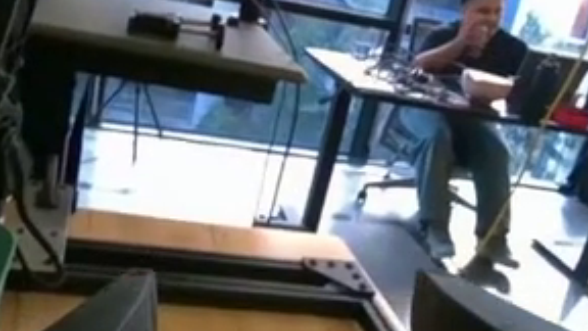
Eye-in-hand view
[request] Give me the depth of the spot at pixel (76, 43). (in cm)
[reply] About 92.1 centimetres.
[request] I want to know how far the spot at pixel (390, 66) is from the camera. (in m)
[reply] Roughly 2.714 metres from the viewpoint.
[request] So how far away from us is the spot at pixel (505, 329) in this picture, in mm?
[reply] The camera is 82 millimetres from the spot at pixel (505, 329).
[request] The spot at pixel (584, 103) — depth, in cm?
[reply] 276.3 centimetres or so.
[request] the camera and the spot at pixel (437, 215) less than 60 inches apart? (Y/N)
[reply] N
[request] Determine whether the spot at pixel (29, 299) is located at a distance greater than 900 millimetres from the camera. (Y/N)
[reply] N
